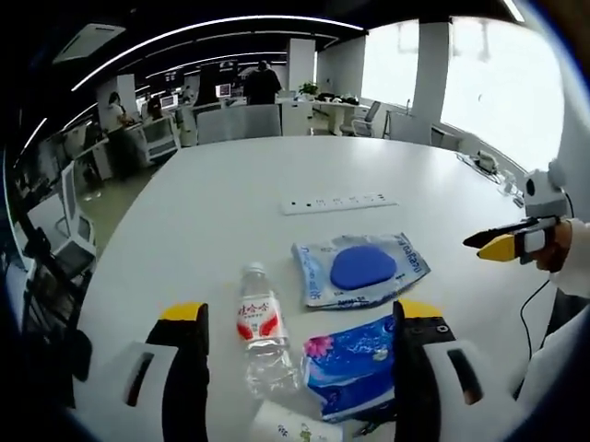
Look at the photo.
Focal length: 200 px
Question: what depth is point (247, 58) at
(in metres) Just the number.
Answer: 4.08

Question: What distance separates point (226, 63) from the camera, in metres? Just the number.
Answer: 2.17

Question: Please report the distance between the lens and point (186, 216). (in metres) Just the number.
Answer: 0.38

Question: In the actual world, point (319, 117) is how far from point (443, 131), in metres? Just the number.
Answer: 3.58

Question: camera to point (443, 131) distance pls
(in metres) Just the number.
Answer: 1.72

